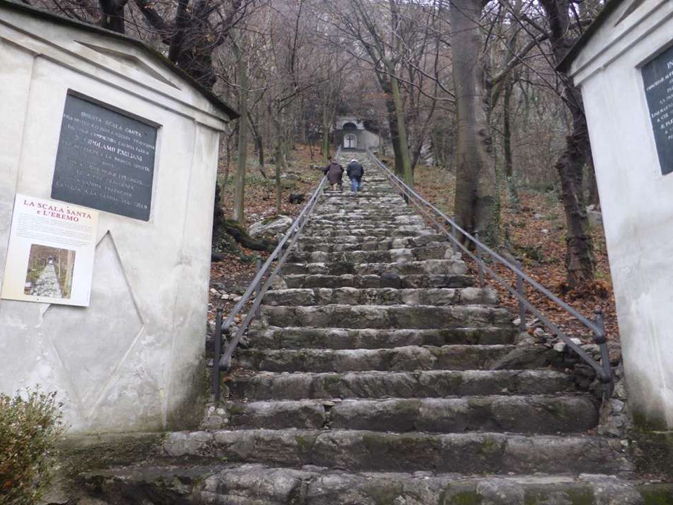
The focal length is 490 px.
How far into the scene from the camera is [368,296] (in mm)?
5921

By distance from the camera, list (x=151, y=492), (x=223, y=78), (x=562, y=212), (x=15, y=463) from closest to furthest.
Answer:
(x=15, y=463)
(x=151, y=492)
(x=223, y=78)
(x=562, y=212)

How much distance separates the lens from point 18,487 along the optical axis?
230 cm

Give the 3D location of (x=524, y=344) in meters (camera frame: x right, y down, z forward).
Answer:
(1.74, 0.86, 4.46)

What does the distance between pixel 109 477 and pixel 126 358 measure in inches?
33.1

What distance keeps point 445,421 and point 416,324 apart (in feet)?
5.39

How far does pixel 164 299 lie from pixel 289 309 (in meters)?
1.71

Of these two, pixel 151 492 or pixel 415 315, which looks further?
pixel 415 315

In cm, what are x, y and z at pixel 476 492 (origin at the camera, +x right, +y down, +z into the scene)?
(83, 141, 286)

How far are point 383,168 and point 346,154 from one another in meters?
16.7

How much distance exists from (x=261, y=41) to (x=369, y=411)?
1249 centimetres

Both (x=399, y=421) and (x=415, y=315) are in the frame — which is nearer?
(x=399, y=421)

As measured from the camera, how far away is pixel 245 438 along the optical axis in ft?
12.3

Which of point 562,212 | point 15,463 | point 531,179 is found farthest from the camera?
point 531,179

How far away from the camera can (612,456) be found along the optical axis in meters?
3.14

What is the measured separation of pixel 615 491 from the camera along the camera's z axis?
2.71 metres

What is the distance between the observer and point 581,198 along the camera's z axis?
23.3ft

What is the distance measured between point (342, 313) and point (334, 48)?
1249cm

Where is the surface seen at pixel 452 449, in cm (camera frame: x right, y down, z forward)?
(81, 136, 336)

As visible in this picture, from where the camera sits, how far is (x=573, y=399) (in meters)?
3.60

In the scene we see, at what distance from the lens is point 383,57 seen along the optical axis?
15.0m

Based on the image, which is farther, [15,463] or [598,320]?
[598,320]

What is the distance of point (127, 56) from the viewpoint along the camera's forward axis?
4174mm
